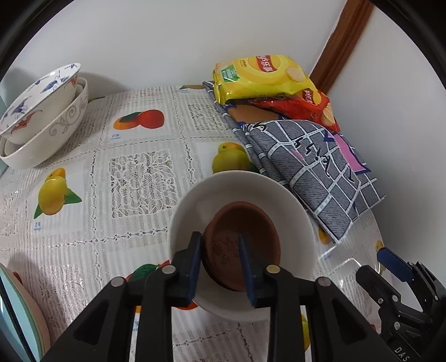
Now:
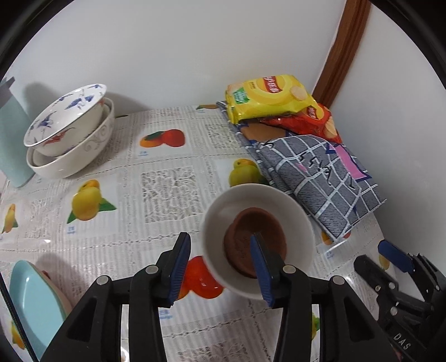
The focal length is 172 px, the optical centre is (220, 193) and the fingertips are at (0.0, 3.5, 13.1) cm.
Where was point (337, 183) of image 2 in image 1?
[336, 174]
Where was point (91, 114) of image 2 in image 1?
[60, 94]
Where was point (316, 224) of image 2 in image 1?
[314, 220]
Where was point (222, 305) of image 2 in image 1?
[202, 318]
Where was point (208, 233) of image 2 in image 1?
[181, 231]
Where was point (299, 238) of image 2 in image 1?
[296, 239]
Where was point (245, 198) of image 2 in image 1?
[230, 189]
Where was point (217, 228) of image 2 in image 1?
[193, 225]
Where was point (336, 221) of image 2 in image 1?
[338, 219]
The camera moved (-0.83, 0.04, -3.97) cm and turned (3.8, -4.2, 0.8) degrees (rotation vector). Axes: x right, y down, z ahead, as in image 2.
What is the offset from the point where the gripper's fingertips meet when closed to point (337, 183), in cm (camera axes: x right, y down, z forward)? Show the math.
Match in image 1: (336, 174)
Lens distortion: too large to triangulate
Depth ≈ 25.9 cm
Right of the camera ≈ 21.5 cm
Down from the camera ≈ -1.9 cm
Offset = (right, down, depth) - fingertips = (21.5, -1.9, 25.9) - (0.0, 3.5, 13.1) = (21.5, -5.4, 12.8) cm
Would closing now pinch that exact spot? no
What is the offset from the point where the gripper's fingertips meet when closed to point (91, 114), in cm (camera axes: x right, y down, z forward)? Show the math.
Match in image 1: (60, 94)
Lens distortion: too large to triangulate
Depth ≈ 17.5 cm
Right of the camera ≈ -18.6 cm
Down from the camera ≈ -11.5 cm
Offset = (right, down, depth) - fingertips = (-18.6, -11.5, 17.5) - (0.0, 3.5, 13.1) = (-18.6, -15.0, 4.4) cm
Would closing now pinch that exact spot? no
